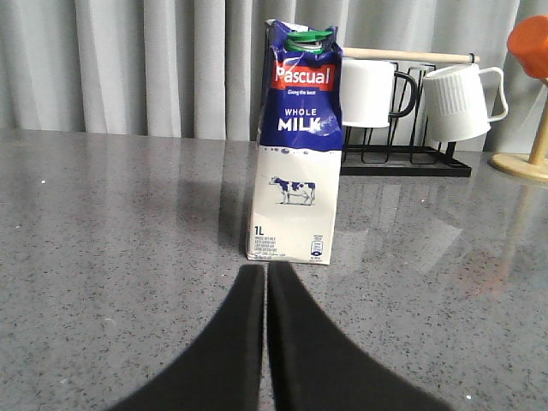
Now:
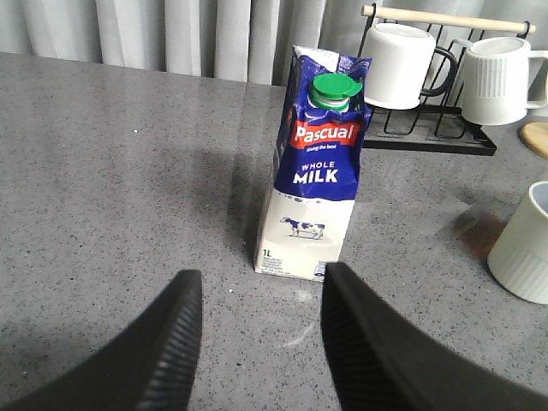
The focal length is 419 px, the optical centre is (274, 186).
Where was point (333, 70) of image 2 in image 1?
[304, 31]
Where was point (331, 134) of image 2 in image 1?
[309, 79]
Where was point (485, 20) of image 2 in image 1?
[436, 54]
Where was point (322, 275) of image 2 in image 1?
[319, 253]
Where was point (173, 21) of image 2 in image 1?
[153, 87]
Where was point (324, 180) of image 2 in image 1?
[308, 129]
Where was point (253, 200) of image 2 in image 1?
[240, 211]
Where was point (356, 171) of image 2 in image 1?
[339, 119]
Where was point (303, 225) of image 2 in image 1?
[293, 186]
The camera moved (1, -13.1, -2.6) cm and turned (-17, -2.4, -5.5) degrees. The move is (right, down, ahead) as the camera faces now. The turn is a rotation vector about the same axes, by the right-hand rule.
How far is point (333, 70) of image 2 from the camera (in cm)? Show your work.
In image 1: (304, 31)
Lens distortion: small
Without the rotation = (304, 31) rotated by (17, 2.4, 5.5) degrees = (353, -129)
Disparity in y = -129 - 70 = -199 px
Pixels from centre = -129 - 186 = -315 px
Depth = (focal length × move down - pixels from centre × move ahead) / disparity = (419 × (-13.1) - (-315) × (-2.6)) / (-199) = (-5488.9 - 819) / (-199) = -6307.9 / (-199) = 31.7 cm
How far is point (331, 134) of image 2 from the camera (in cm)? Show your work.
In image 1: (309, 79)
Lens distortion: small
Without the rotation = (309, 79) rotated by (17, 2.4, 5.5) degrees = (351, -64)
Disparity in y = -64 - 134 = -198 px
Pixels from centre = -64 - 186 = -250 px
Depth = (focal length × move down - pixels from centre × move ahead) / disparity = (419 × (-13.1) - (-250) × (-2.6)) / (-198) = (-5488.9 - 650) / (-198) = -6138.9 / (-198) = 31.0 cm
